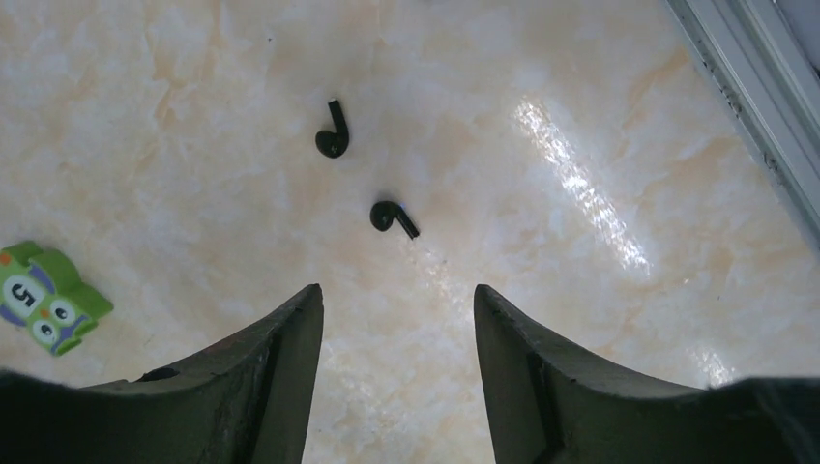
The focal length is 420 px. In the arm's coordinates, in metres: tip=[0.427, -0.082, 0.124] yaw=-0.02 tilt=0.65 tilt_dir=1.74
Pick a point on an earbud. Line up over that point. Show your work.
Earbud: pixel (385, 212)
Spot straight below the gripper: (425, 230)
Gap right in the image ≈ -0.023 m
Gap up in the image ≈ 0.012 m
Image right, in the arm's axes = (cos(yaw), sin(yaw)) = (cos(-0.02), sin(-0.02)) = (1.000, -0.020)
Image up, in the arm's axes = (-sin(yaw), cos(yaw)) = (0.020, 1.000)
Move = gap right * image right + gap up * image up = -0.023 * (1.000, -0.020) + 0.012 * (0.020, 1.000) = (-0.023, 0.012) m
Target = tip + move = (0.427, -0.082) + (-0.023, 0.012) = (0.404, -0.070) m
Length of the move = sqrt((-0.023)^2 + 0.012^2) = 0.026 m
Lined up already (within 0.02 m)? 0.026 >= 0.02, so no
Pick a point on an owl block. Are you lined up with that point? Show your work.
Owl block: pixel (52, 304)
Spot straight below the gripper: (425, 230)
Gap right in the image ≈ -0.239 m
Gap up in the image ≈ -0.054 m
Image right, in the arm's axes = (cos(yaw), sin(yaw)) = (cos(-0.02), sin(-0.02)) = (1.000, -0.020)
Image up, in the arm's axes = (-sin(yaw), cos(yaw)) = (0.020, 1.000)
Move = gap right * image right + gap up * image up = -0.239 * (1.000, -0.020) + (-0.054) * (0.020, 1.000) = (-0.240, -0.049) m
Target = tip + move = (0.427, -0.082) + (-0.240, -0.049) = (0.187, -0.131) m
Length of the move = sqrt((-0.240)^2 + (-0.049)^2) = 0.245 m
Lined up (within 0.02 m)? 0.245 >= 0.02, so no
